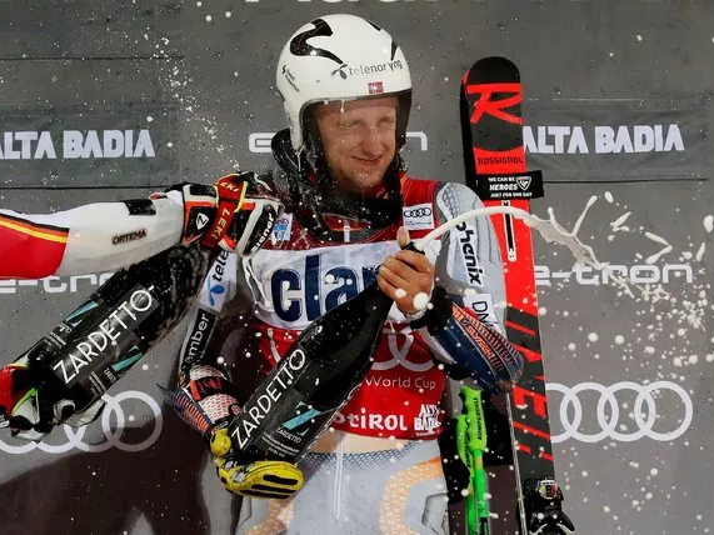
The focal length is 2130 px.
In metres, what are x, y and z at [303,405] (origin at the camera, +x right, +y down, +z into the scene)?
(-0.11, 0.28, 4.27)

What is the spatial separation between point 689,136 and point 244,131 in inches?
49.1

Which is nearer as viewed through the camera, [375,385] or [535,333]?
[375,385]

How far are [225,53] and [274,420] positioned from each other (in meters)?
1.85

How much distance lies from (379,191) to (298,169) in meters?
0.19

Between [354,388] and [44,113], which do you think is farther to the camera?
[44,113]

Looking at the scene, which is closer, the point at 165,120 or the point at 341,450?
the point at 341,450

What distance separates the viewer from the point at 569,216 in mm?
5924

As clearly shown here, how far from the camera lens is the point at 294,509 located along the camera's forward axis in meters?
4.64

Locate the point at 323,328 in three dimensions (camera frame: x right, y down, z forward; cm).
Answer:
(-7, 12, 427)

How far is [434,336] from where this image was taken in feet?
14.2

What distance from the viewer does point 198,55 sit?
590cm

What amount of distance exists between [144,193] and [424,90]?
0.83m

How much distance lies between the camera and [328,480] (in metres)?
4.65

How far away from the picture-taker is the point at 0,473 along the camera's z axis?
18.7ft

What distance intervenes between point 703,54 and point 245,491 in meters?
2.32

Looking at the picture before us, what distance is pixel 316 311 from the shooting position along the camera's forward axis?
474 cm

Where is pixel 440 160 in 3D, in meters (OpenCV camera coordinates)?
(0.23, -0.30, 5.93)

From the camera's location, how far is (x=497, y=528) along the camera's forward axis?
18.8 ft

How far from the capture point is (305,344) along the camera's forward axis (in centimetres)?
429

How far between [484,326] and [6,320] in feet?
5.99
